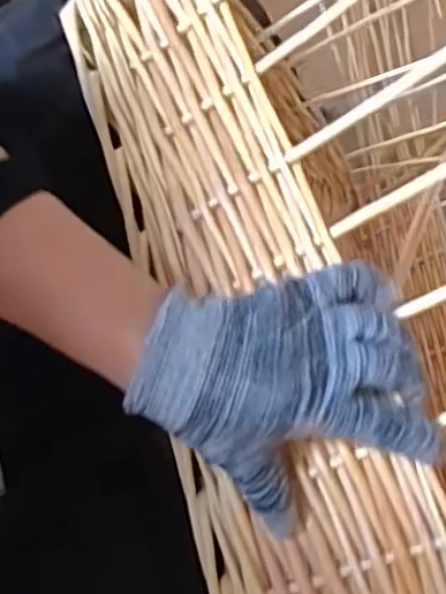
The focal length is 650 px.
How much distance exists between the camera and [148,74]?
41.7 cm

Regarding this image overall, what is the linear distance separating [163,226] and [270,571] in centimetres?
20.4

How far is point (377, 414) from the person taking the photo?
282mm

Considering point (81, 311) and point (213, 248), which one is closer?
point (81, 311)

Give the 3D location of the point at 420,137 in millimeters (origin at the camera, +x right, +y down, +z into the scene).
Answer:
(200, -156, 683)

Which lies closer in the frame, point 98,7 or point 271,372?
point 271,372

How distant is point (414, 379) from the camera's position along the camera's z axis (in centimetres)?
30.5

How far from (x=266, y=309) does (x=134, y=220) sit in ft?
0.448

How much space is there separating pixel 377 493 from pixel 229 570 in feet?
0.294

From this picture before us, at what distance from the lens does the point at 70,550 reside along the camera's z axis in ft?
1.254

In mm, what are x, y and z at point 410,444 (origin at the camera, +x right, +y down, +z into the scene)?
(86, 69, 288)

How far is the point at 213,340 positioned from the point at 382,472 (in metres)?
0.108

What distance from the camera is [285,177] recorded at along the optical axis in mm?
364

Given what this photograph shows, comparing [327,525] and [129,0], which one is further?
[129,0]

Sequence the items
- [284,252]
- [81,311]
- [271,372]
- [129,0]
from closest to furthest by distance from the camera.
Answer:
[271,372]
[81,311]
[284,252]
[129,0]

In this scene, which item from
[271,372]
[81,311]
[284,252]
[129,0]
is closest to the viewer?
[271,372]

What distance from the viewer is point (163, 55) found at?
1.367 ft

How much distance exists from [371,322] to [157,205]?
156 millimetres

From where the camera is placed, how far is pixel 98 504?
400mm

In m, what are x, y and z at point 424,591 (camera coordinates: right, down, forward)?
(0.095, 0.140, 0.289)

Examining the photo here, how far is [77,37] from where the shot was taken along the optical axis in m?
0.447

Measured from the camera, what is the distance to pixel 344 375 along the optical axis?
288 mm

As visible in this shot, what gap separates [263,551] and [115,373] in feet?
0.399
